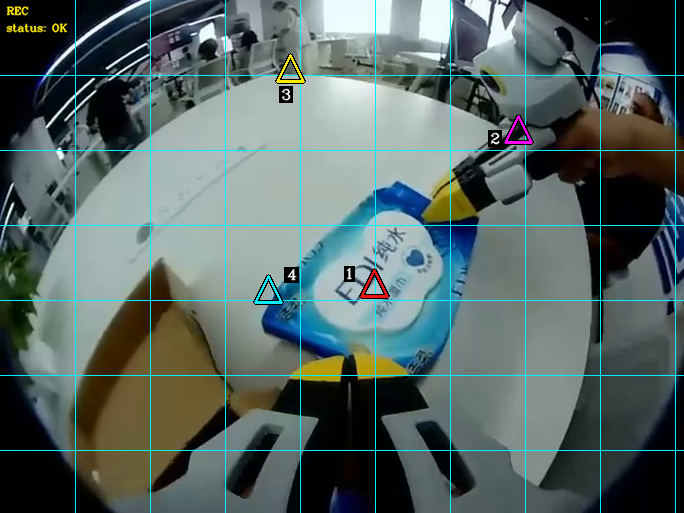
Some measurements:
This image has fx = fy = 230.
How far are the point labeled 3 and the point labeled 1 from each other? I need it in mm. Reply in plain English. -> Best guess: 3537 millimetres.
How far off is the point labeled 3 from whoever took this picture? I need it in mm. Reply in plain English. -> Around 2315 millimetres.
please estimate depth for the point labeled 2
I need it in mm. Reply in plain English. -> The point labeled 2 sits about 124 millimetres away.
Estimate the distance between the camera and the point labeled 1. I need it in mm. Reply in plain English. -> 156 millimetres, roughly.
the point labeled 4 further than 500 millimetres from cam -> no
